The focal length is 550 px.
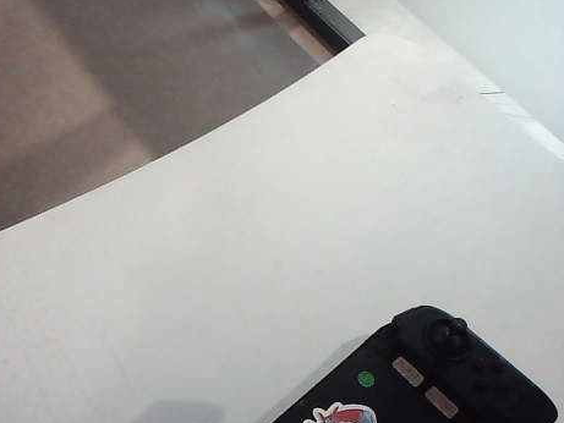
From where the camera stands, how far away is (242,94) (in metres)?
1.468

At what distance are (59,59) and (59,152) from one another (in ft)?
0.985

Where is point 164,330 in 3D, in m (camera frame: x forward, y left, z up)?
(0.349, 0.075, -0.076)

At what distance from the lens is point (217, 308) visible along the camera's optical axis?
1.204 feet

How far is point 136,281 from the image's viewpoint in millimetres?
364

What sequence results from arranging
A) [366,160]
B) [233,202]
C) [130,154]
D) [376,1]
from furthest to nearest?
1. [376,1]
2. [130,154]
3. [366,160]
4. [233,202]

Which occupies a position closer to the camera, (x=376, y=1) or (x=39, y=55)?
(x=39, y=55)

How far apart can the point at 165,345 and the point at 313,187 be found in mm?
176

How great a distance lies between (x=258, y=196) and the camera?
43.0cm

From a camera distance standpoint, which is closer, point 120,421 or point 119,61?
point 120,421

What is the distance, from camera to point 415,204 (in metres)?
0.460

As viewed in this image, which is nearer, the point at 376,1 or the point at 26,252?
the point at 26,252

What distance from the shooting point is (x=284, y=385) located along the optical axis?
1.138 feet

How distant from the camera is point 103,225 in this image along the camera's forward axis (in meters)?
0.382

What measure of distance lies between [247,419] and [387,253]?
0.168 meters

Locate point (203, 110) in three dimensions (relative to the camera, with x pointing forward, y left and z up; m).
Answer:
(1.403, 0.197, 0.254)

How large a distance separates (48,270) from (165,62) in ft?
3.961

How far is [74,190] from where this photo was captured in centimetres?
118.1

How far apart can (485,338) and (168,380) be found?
0.741ft

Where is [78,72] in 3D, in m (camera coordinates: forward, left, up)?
(1.381, 0.501, 0.342)

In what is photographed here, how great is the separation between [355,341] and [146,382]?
5.54 inches

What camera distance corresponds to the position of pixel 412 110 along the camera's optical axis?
527mm

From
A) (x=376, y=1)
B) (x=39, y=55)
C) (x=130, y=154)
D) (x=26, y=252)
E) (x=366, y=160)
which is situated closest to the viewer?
(x=26, y=252)
